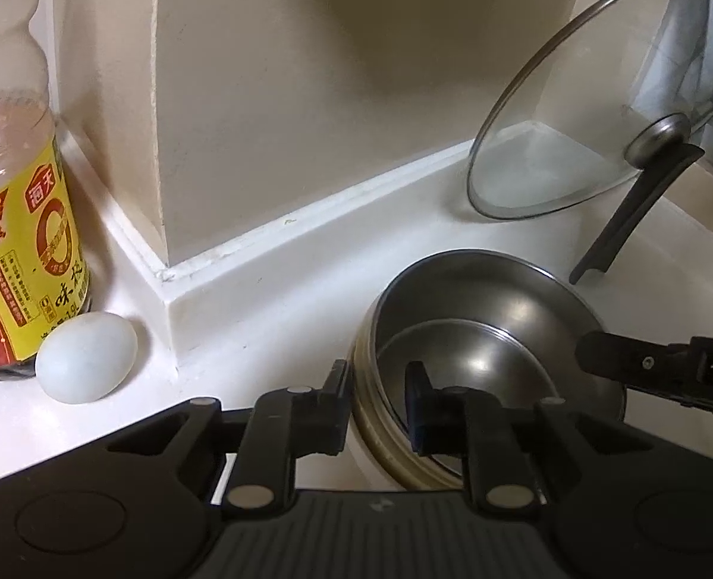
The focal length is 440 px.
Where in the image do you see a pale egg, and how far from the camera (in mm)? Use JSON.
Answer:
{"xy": [85, 355], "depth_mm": 193}

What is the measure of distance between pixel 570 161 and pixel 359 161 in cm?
32.8

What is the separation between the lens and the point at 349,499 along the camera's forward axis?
63mm

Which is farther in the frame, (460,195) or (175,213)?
(460,195)

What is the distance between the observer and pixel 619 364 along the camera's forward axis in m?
0.141

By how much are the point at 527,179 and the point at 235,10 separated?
39.1 cm

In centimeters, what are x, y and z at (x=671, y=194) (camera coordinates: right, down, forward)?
(37.0, -10.7, 41.8)

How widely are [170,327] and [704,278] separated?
0.553 m

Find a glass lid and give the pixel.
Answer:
(618, 87)

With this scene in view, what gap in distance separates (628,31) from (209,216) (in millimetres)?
473

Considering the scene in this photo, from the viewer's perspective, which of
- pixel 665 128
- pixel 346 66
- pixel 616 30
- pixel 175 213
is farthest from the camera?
pixel 616 30

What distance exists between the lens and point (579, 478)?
63 millimetres

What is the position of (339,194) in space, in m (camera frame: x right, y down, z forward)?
(-0.011, -0.062, 0.285)

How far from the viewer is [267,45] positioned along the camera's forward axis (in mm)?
170

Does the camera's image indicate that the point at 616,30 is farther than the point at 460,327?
Yes

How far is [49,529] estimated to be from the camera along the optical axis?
0.153 feet

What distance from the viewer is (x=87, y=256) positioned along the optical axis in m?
0.276

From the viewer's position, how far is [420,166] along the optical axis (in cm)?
33.6

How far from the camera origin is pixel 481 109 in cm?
36.8

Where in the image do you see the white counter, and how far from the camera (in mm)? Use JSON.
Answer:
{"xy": [285, 302], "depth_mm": 283}
